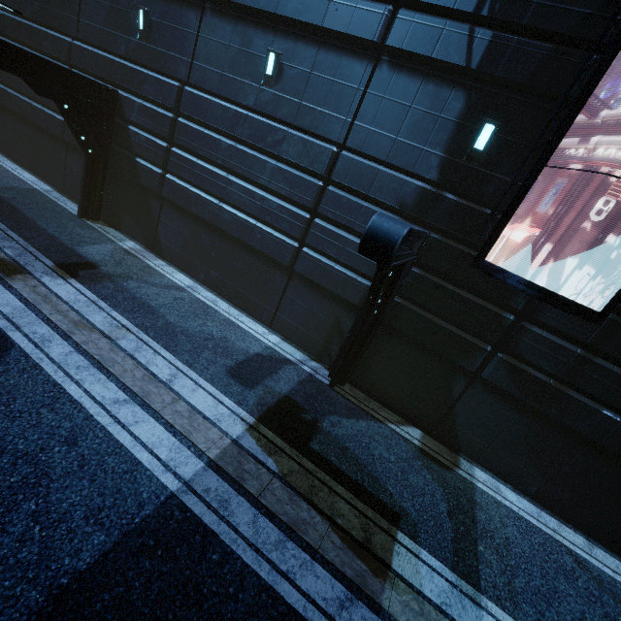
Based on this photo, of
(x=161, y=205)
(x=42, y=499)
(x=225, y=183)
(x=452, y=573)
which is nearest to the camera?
(x=42, y=499)

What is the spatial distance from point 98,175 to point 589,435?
17.6 m

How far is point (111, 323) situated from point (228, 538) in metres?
5.75

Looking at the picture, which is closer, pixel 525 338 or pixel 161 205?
pixel 525 338

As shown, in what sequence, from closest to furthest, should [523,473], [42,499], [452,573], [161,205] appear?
[42,499], [452,573], [523,473], [161,205]

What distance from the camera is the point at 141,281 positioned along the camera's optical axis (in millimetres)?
10055

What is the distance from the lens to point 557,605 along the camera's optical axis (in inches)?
227

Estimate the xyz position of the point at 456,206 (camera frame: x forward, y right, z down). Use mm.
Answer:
(7426, 3492, -2495)

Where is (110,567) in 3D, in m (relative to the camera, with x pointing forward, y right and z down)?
(3.82, -2.47, 3.16)

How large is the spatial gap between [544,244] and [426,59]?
500 centimetres

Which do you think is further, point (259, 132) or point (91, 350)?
point (259, 132)

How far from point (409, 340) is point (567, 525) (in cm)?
598

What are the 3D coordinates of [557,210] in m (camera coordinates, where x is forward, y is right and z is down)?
(6.81, 5.41, -2.20)

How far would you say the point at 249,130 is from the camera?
934 centimetres

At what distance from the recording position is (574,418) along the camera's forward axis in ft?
23.7

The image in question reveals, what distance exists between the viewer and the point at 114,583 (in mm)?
3709

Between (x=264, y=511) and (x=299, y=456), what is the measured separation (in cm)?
140

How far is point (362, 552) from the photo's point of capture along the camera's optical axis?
5.18 m

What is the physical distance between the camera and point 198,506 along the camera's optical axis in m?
4.82

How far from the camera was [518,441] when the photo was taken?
8031 mm

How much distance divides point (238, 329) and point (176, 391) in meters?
3.42

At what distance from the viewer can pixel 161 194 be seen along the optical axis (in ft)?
38.1

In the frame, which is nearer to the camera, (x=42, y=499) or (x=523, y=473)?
(x=42, y=499)
